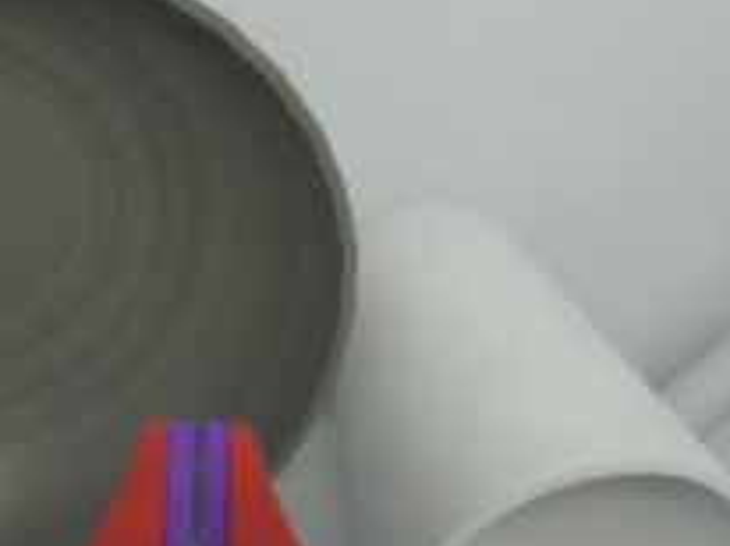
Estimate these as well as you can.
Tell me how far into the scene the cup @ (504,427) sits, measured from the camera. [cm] ~28 centimetres
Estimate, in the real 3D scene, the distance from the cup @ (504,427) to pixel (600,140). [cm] ~11 centimetres
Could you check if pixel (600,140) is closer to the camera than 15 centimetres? no
